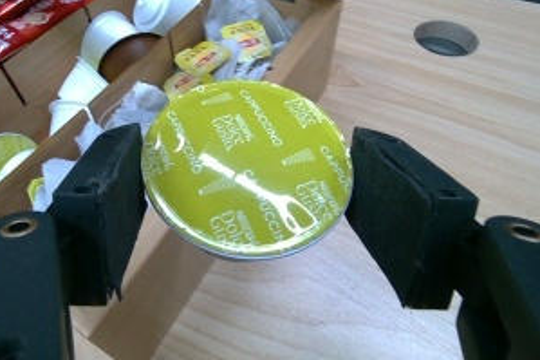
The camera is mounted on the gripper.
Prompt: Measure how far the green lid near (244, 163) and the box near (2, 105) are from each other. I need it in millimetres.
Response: They're about 201 millimetres apart.

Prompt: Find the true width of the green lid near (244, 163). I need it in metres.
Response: Roughly 0.047 metres.

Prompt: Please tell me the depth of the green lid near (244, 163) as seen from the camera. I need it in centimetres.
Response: 8.7 centimetres from the camera.

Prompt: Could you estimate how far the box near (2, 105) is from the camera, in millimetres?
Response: 235 millimetres from the camera.

